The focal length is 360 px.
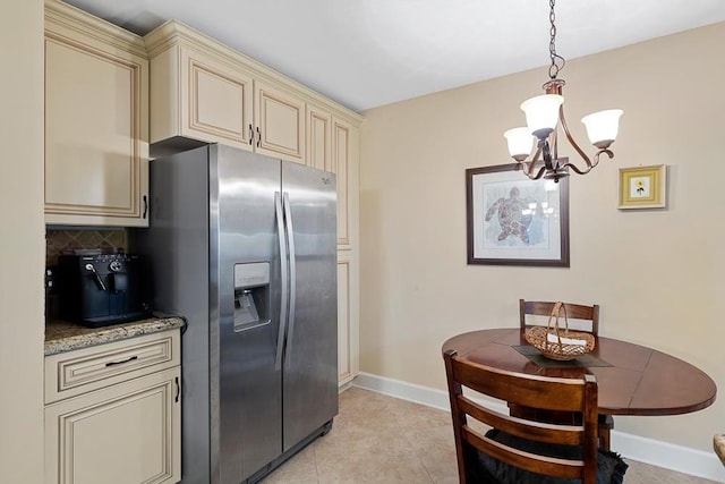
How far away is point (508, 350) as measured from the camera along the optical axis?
5.52 ft

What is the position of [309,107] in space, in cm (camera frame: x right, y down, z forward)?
(-40, -101, 270)

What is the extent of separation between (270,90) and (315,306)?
145 cm

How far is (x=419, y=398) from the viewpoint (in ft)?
9.51

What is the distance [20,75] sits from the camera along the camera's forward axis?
1.24 metres

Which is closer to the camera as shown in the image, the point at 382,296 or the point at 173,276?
the point at 173,276

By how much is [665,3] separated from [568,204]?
1101 mm

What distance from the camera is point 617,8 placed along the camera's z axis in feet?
5.95

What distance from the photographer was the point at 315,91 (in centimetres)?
277

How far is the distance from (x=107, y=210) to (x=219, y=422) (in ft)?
3.93

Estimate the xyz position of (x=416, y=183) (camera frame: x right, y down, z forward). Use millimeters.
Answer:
(443, -485, 2955)

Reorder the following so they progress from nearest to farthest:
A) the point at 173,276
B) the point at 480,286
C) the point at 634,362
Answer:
the point at 634,362, the point at 173,276, the point at 480,286

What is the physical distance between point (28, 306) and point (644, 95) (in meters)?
3.15

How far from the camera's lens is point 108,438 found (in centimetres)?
156

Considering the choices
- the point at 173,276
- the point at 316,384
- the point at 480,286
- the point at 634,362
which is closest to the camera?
the point at 634,362

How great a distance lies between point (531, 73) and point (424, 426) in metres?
2.57

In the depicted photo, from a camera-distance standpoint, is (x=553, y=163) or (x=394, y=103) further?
(x=394, y=103)

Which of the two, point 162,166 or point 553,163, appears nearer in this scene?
point 553,163

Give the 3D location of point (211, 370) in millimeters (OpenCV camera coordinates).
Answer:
(-712, 603, 1691)

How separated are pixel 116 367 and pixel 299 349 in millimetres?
901

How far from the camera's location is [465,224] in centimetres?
273

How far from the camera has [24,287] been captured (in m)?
1.25

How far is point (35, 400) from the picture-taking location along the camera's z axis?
1278mm
